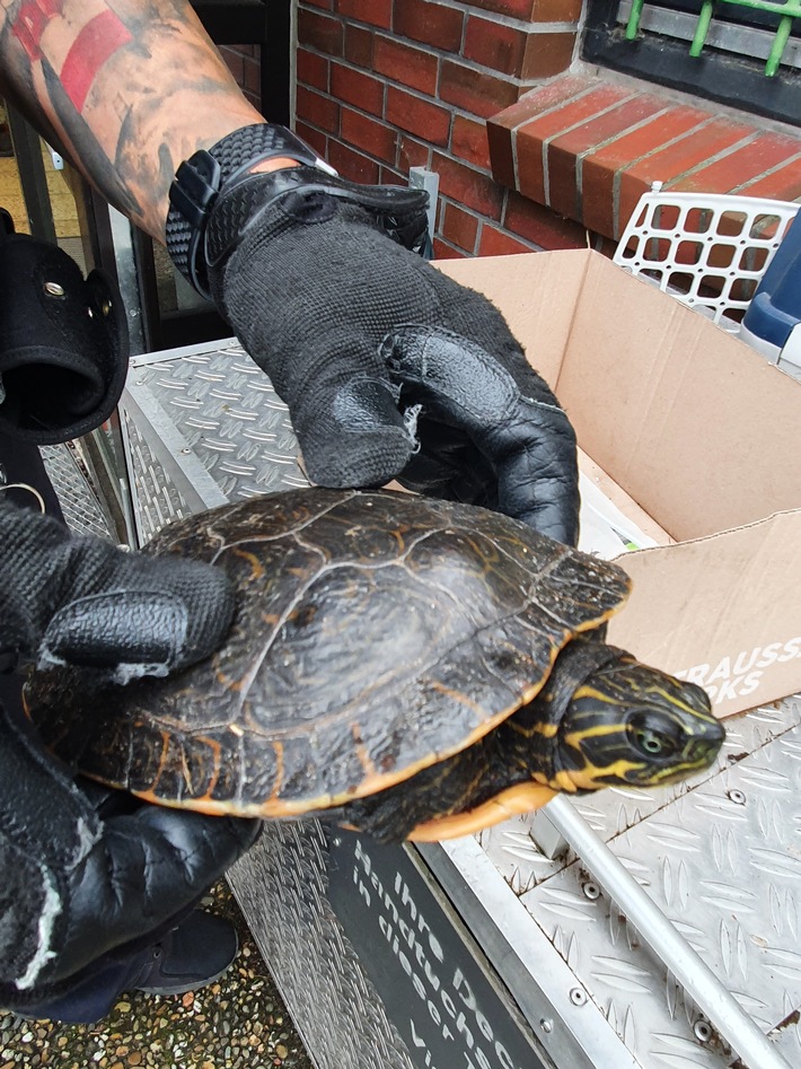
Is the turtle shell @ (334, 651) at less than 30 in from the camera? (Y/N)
Y

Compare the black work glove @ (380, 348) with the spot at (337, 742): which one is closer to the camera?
The spot at (337, 742)

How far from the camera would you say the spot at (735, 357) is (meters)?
0.496 m

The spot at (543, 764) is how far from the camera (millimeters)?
359 mm

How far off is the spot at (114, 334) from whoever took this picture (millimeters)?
446 mm

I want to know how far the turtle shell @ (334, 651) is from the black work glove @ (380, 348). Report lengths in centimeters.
13.6 cm

